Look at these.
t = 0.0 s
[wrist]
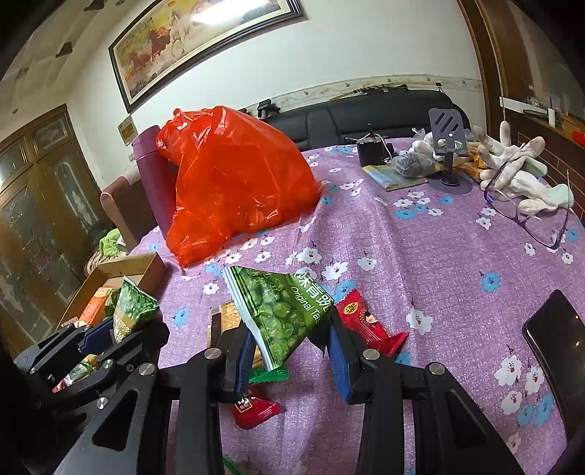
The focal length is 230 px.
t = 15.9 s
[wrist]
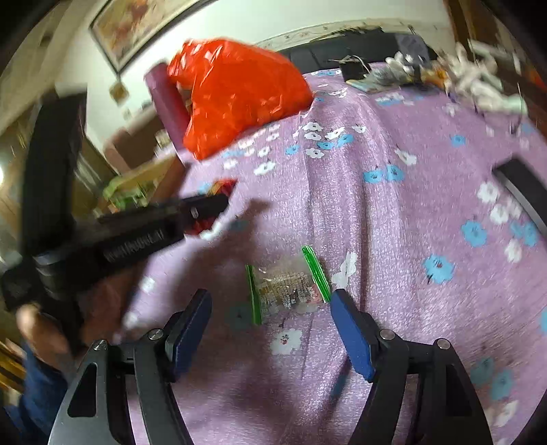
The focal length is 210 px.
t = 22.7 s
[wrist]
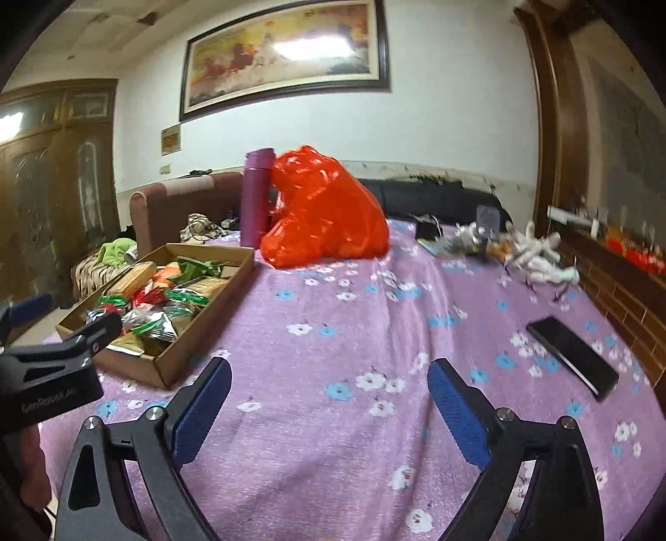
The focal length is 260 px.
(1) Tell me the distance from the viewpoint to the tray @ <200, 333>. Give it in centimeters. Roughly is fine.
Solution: 25cm.
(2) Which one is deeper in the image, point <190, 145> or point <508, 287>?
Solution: Point <190, 145>.
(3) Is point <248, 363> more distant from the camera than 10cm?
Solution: Yes.
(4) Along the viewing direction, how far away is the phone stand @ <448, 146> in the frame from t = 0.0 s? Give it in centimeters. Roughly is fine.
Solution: 25cm.
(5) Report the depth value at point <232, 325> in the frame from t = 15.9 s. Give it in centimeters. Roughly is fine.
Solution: 14cm.
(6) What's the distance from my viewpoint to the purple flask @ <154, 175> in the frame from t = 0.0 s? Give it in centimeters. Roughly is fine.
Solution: 34cm.
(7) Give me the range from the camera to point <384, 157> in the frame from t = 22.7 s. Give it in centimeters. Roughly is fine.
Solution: 161cm.
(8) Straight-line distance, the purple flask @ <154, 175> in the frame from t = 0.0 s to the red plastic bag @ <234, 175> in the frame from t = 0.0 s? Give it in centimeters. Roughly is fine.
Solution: 19cm.
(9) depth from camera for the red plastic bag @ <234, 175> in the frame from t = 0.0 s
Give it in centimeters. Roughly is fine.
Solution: 28cm.
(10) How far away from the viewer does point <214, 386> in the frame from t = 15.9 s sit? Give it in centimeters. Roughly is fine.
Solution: 11cm.
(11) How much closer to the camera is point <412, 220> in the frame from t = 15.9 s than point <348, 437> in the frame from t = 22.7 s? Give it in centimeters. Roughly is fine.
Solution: 3cm.
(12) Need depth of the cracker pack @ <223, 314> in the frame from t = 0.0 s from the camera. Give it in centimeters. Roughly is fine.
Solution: 19cm.
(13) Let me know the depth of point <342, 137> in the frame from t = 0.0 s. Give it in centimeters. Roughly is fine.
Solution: 119cm.
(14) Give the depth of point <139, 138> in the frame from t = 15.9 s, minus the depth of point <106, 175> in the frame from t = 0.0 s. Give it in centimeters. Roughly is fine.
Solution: -111cm.
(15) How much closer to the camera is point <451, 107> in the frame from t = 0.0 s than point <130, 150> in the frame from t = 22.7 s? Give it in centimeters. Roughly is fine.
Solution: 114cm.
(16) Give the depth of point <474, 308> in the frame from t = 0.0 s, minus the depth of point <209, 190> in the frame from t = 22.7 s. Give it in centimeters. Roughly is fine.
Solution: -138cm.
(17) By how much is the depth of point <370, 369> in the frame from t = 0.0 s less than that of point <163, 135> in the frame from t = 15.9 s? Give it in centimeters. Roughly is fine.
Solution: 116cm.
